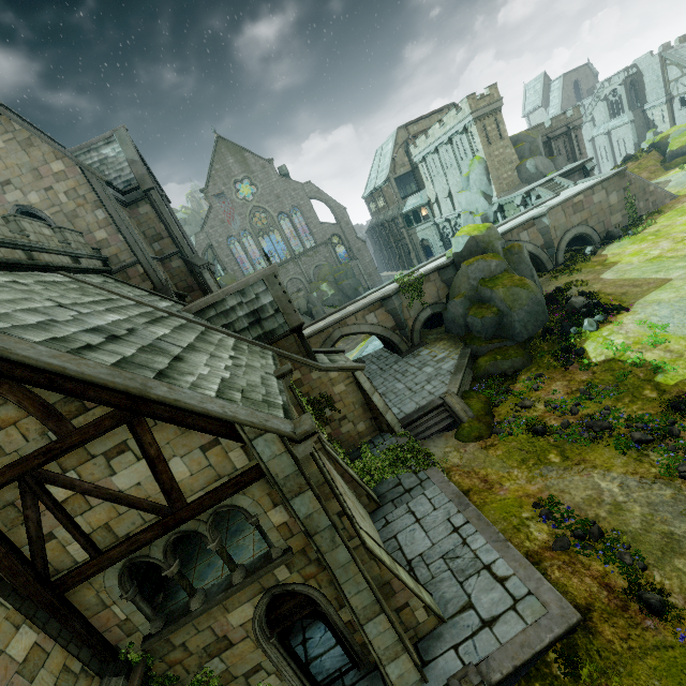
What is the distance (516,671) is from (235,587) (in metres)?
6.61

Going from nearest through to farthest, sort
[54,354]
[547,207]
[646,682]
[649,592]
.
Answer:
[54,354], [646,682], [649,592], [547,207]

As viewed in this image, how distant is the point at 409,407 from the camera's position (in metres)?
19.6

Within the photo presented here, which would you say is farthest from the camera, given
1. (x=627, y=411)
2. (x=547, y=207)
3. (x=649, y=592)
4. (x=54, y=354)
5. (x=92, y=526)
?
(x=547, y=207)

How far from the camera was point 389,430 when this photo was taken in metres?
18.0

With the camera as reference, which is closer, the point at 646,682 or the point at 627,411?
the point at 646,682

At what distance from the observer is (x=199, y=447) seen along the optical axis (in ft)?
22.6

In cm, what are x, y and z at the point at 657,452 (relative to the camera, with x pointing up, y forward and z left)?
(-379, 1184, -1086)

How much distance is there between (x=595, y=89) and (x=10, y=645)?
98822 mm

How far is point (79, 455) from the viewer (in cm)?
638

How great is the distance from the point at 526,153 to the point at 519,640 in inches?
1743

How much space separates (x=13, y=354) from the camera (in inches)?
223

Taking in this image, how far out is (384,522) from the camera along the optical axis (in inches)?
509

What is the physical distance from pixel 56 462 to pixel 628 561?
550 inches

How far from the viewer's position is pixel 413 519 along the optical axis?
40.9 ft

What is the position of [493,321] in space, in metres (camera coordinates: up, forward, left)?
(1.38, 21.61, -9.49)

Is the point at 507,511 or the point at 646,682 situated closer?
the point at 646,682

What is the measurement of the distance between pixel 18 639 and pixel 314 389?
12241mm

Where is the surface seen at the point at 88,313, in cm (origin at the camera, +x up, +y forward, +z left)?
(87, 1007, 747)

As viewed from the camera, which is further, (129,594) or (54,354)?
(129,594)

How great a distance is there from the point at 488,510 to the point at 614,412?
7073 millimetres

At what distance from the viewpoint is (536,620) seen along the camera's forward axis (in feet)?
27.2

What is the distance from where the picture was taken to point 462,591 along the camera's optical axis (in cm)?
956
